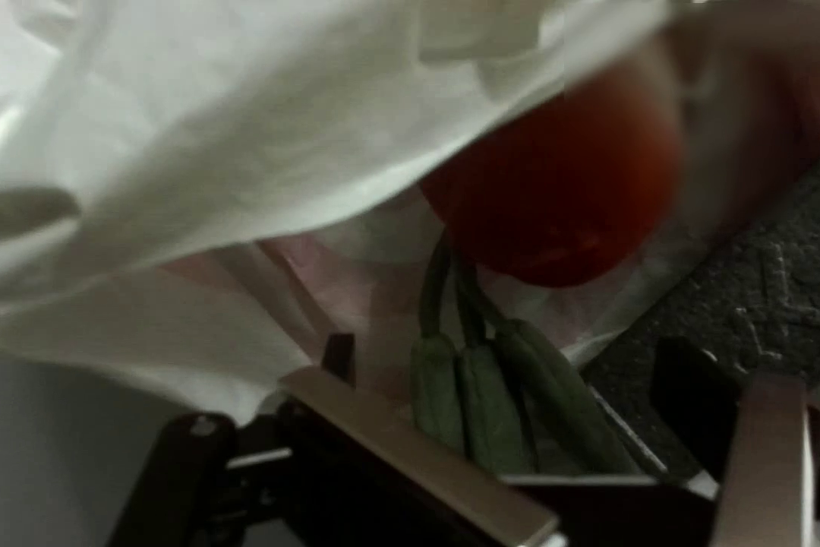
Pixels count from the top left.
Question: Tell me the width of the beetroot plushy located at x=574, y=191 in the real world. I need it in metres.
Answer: Approximately 0.065 m

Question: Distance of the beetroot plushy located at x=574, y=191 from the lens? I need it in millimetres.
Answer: Approximately 141 mm

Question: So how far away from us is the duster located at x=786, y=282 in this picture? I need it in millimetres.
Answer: Approximately 179 mm

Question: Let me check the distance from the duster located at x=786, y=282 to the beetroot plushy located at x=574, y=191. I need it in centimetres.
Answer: Approximately 9.1 cm

